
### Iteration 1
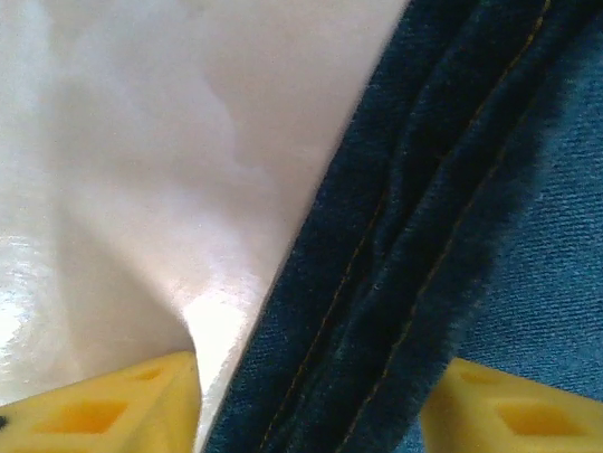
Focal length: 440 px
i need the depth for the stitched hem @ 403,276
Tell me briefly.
Roughly 82 millimeters from the viewpoint.

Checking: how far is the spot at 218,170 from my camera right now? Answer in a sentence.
I'd say 80 millimeters.

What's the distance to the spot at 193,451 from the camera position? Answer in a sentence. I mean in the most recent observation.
I'd say 99 millimeters.


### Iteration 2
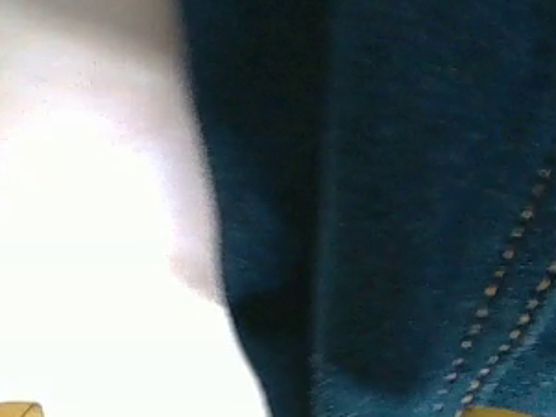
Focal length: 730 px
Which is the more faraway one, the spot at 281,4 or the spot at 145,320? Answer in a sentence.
It would be the spot at 145,320.

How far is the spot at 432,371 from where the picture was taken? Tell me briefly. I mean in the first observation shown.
83 millimeters, roughly.

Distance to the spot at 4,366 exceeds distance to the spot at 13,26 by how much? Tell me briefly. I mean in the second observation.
About 26 millimeters.

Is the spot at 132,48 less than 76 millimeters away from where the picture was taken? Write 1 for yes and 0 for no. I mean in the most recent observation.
0

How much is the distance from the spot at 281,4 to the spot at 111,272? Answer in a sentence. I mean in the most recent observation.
I'd say 56 millimeters.

